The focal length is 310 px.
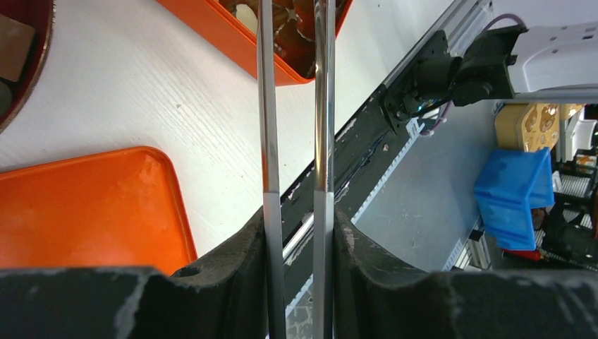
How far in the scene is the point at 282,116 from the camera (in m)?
0.35

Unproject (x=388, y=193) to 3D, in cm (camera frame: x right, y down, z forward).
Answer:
(14.0, 3.7, 50.1)

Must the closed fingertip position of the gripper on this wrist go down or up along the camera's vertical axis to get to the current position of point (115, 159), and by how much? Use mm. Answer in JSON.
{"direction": "up", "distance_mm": 27}

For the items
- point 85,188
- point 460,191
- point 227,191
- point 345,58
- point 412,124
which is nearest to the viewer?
point 85,188

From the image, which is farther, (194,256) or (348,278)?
(194,256)

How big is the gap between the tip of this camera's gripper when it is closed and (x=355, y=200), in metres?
0.31

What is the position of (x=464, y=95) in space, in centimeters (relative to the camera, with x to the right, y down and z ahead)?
(21.8, -10.2, 41.2)

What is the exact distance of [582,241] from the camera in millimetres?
2969

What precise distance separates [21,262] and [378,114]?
0.42 m

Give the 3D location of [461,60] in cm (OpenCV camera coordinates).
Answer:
(23.1, -16.1, 44.3)

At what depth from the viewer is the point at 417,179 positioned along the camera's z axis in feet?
1.81

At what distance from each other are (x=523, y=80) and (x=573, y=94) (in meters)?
0.41

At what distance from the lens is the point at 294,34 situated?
30.1 centimetres

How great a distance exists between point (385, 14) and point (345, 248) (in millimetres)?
428

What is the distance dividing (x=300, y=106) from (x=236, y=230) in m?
0.16

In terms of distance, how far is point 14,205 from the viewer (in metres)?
0.21

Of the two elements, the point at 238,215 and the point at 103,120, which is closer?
the point at 103,120

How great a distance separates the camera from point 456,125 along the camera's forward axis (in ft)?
2.02

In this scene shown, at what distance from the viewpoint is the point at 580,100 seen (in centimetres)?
63.3

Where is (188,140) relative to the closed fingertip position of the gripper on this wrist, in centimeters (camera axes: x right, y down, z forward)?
(-10.5, -4.7, 13.4)

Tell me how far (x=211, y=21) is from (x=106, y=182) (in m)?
0.15

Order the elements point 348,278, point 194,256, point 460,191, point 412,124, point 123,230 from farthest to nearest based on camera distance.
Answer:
point 460,191
point 412,124
point 194,256
point 123,230
point 348,278

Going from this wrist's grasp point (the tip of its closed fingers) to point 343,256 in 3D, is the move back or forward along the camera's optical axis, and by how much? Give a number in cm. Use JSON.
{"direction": "back", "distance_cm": 6.3}

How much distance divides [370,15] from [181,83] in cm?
27.5

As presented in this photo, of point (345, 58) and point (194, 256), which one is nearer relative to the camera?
point (194, 256)

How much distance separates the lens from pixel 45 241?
0.23m

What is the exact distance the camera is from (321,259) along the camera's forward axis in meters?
0.11
